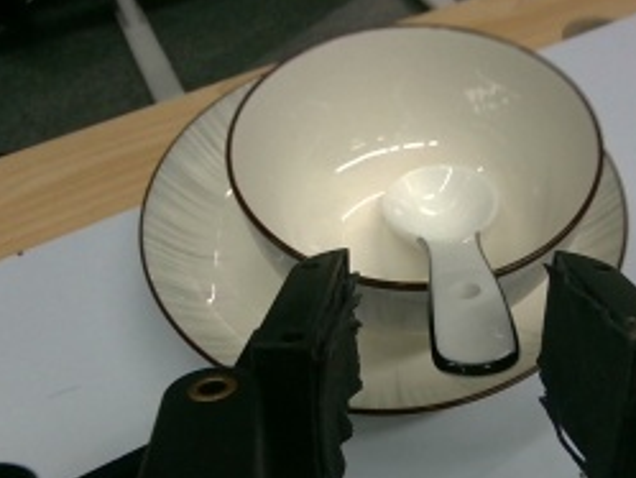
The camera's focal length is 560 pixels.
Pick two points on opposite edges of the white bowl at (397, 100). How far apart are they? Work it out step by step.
Real size ~ 11.0 cm
Edge pixels: (228, 159), (601, 159)
Size in the image = 601 - 228 = 373 px
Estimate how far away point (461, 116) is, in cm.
20.9
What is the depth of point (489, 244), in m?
0.203
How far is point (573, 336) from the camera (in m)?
0.091
